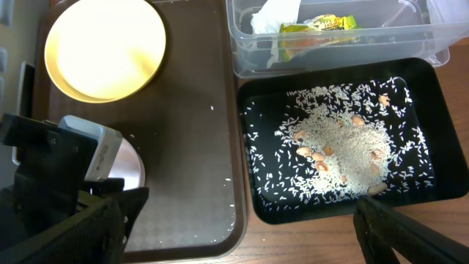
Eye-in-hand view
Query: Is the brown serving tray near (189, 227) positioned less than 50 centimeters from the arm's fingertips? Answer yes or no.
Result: Yes.
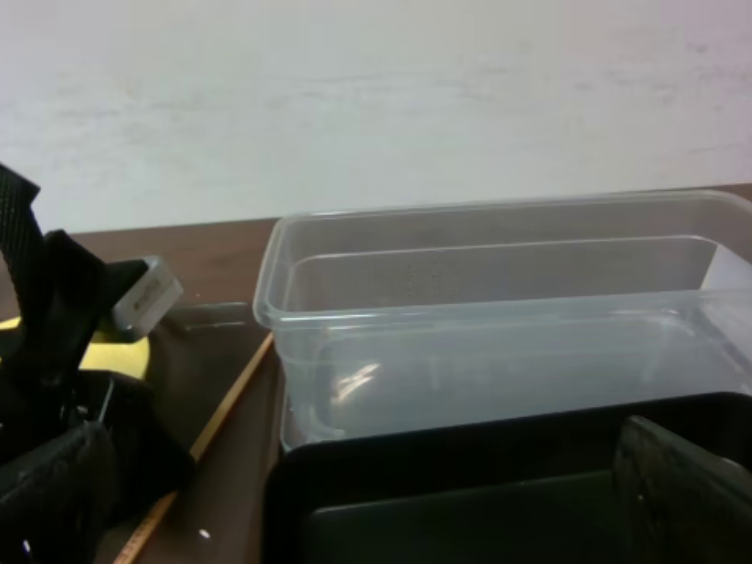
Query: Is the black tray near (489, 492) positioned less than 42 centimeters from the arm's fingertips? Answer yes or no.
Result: Yes.
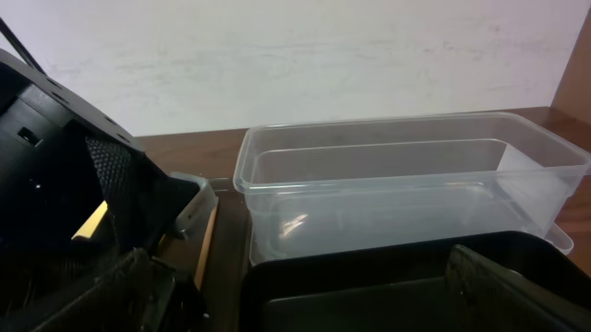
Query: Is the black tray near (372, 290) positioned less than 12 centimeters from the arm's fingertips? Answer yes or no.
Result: No.
